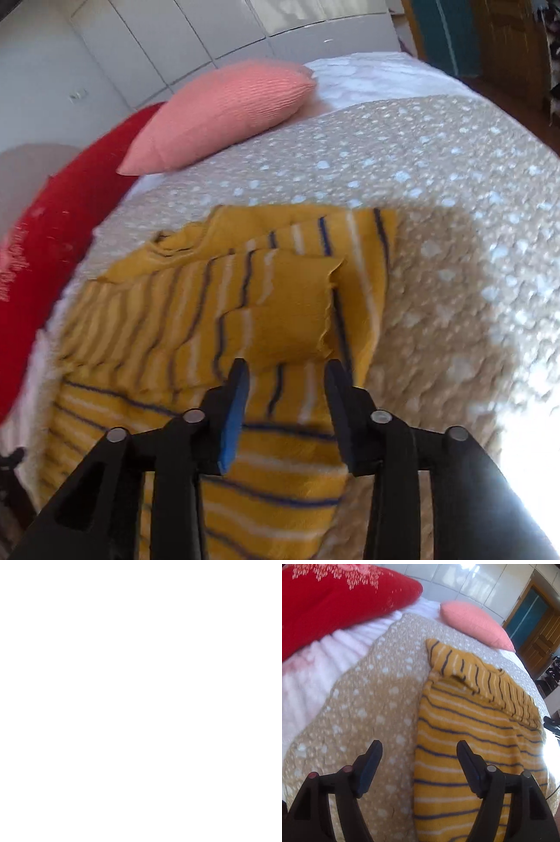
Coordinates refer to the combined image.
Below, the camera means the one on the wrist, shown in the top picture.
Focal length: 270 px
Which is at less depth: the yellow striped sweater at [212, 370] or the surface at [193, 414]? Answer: the surface at [193, 414]
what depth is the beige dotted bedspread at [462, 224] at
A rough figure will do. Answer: 18 centimetres
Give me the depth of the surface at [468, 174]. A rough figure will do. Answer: 20 centimetres
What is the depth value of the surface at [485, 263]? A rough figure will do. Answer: 15 centimetres
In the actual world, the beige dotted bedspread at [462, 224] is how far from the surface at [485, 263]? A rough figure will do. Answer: 4 centimetres
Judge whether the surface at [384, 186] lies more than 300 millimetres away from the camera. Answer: no
